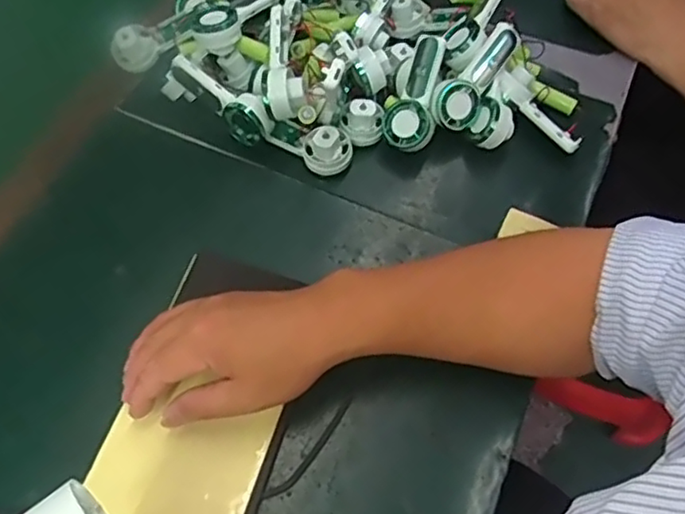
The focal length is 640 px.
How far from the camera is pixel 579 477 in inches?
44.65

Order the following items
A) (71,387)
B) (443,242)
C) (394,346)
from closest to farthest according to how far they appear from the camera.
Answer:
(394,346)
(71,387)
(443,242)

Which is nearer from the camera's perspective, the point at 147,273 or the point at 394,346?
the point at 394,346

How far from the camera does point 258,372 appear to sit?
38.0 cm

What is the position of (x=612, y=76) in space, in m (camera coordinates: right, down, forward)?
(0.248, -0.165, 0.585)

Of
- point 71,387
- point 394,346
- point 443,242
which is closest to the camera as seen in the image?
point 394,346

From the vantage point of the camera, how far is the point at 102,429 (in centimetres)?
43.6

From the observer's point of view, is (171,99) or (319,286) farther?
(171,99)

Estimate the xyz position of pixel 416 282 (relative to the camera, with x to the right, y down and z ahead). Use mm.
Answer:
(47, 16, 407)

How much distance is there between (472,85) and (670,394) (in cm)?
28.0

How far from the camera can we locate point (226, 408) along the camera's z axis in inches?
15.25

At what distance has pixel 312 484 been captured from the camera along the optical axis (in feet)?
1.355

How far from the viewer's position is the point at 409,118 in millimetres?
515

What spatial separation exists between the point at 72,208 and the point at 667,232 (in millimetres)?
429

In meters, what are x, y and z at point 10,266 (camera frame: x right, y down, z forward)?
(-0.250, 0.007, 0.481)

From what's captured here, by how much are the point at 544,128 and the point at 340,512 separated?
343 millimetres

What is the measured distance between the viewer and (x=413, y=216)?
1.681 feet

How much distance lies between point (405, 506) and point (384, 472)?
0.025 metres

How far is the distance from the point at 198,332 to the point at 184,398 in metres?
0.050

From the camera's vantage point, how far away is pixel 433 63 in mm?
518

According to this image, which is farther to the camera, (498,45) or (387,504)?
(498,45)

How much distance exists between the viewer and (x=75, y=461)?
0.421 m

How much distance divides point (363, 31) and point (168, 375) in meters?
0.342
